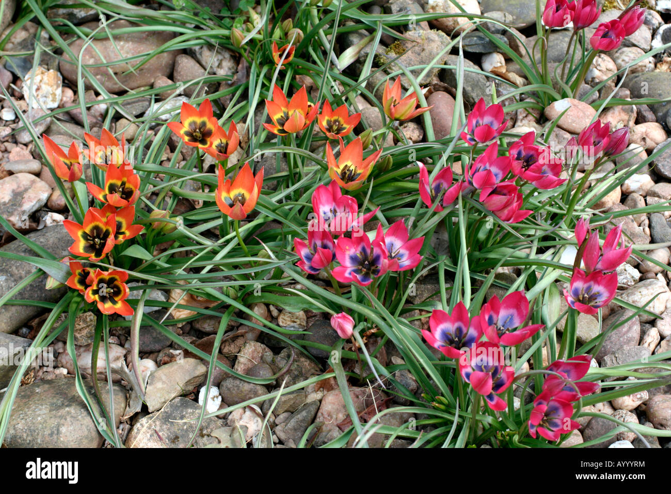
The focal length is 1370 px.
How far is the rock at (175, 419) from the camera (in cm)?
134.5
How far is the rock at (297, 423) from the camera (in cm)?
135.2
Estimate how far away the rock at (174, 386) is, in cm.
137.9
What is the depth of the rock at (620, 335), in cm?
141.0
